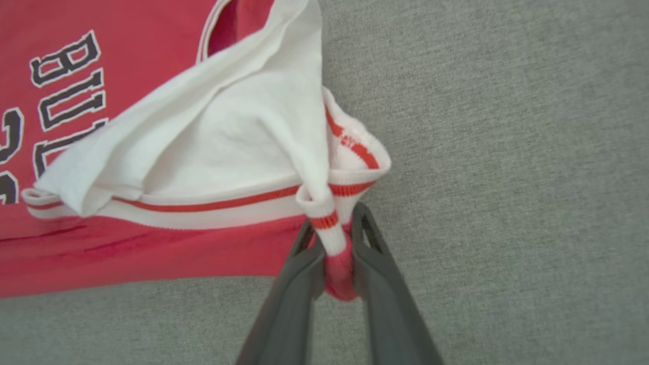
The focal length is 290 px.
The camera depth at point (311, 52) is 11.8 cm.
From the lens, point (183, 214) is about 12.5 cm away.
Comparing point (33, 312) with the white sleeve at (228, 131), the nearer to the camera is the white sleeve at (228, 131).
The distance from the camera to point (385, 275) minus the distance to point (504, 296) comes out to -4.4 cm.
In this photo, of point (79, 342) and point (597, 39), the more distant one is point (79, 342).
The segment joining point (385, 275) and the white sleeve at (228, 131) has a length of 7.2 cm.
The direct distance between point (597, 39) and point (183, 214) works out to 19.5 cm.
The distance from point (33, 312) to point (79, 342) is 3.8 cm.
